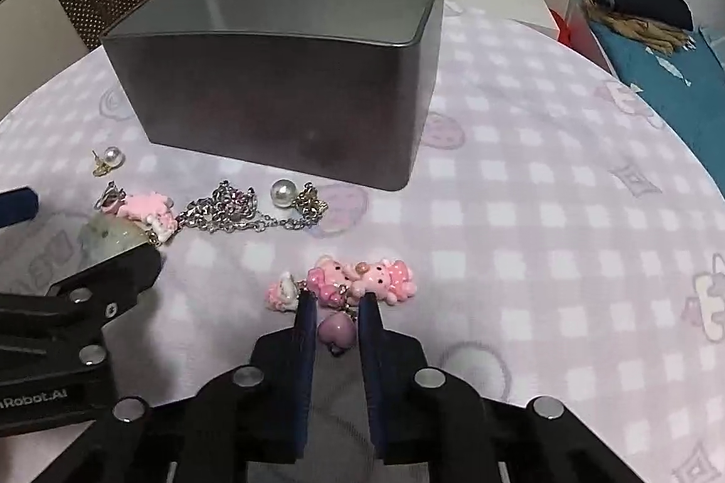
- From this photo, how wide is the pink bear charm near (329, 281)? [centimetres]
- 1.5 centimetres, roughly.
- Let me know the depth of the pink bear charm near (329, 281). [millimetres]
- I'd estimate 135 millimetres.
